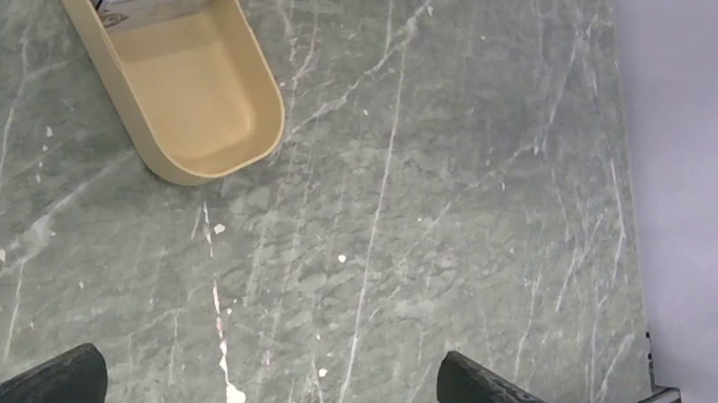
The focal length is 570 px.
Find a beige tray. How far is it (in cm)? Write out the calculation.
Pixel: (187, 77)
Edges: (104, 86), (244, 16)
Span in pixels = sqrt((244 - 104)**2 + (86 - 16)**2) = 157 px
Physical span ~ 10.9 cm
Distance from the camera = focal length * physical span / span in pixels = 570 * 10.9 / 157 = 39.6 cm
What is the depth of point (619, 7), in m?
0.761
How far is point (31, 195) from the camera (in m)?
0.351
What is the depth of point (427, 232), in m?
0.532
